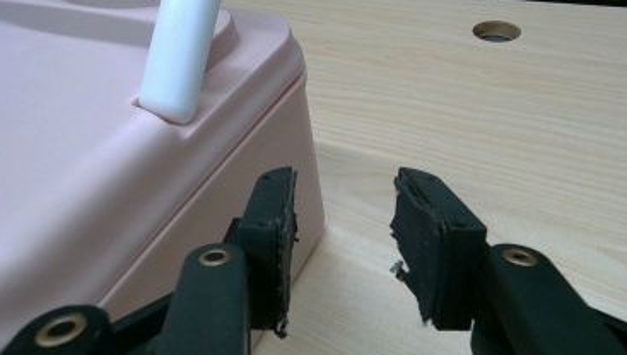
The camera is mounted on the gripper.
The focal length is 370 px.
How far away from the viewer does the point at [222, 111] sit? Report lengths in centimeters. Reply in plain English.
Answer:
Roughly 13.0 centimeters from the viewpoint.
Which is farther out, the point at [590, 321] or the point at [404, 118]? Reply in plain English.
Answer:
That would be the point at [404, 118].
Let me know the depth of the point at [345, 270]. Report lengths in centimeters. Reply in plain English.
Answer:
Somewhere near 23.8 centimeters.
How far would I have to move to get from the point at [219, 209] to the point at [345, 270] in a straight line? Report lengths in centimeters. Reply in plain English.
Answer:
About 12.4 centimeters, straight-line.
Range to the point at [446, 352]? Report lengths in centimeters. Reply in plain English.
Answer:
Around 19.9 centimeters.
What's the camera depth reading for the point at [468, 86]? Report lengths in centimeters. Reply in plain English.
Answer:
Its depth is about 34.9 centimeters.
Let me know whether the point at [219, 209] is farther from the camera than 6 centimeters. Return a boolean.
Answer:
true
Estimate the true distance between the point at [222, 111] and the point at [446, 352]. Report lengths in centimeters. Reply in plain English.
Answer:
Estimated: 17.1 centimeters.
